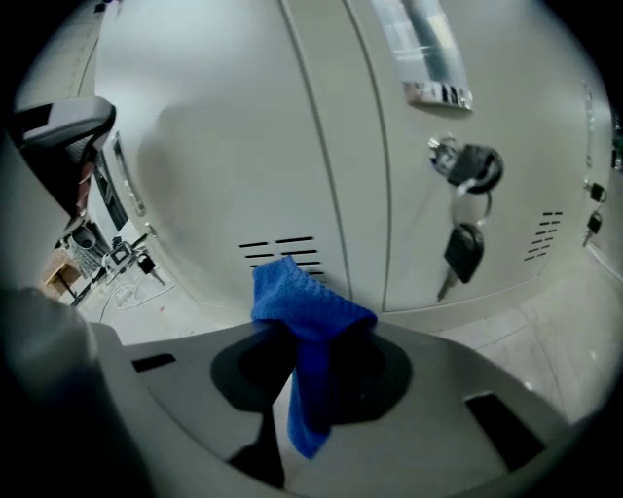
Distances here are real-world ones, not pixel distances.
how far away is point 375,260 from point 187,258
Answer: 200 mm.
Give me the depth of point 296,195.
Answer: 85 mm.
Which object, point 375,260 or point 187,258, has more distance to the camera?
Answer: Point 187,258.
